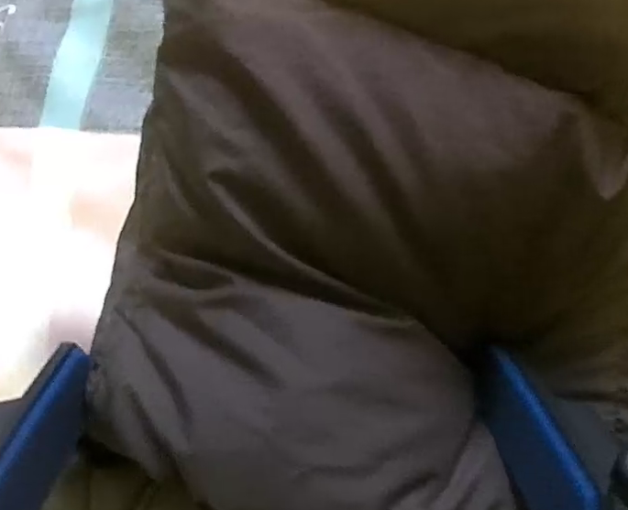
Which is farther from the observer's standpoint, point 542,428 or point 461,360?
point 461,360

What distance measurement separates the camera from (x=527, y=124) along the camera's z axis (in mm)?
98

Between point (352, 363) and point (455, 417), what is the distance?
0.024 m

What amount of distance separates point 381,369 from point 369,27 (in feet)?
0.210

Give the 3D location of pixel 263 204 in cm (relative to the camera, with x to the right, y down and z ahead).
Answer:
(-0.9, -0.9, 10.1)

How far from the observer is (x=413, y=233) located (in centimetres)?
10.2

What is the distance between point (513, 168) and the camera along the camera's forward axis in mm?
98

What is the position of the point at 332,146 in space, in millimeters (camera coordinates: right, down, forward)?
(3, -19, 99)

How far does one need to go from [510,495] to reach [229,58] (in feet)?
0.334

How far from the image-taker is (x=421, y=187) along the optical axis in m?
0.099

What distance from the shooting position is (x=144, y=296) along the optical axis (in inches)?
4.53

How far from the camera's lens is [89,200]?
0.156 metres

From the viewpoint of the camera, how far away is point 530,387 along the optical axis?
99mm

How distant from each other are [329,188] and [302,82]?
0.065 ft

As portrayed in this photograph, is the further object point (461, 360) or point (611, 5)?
point (461, 360)

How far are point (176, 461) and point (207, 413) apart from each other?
0.46 inches

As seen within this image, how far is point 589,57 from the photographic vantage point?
0.095 m

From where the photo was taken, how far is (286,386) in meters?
0.099

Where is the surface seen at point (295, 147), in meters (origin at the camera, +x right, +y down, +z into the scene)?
(-0.003, -0.019, 0.099)

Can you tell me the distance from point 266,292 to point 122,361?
0.113 ft
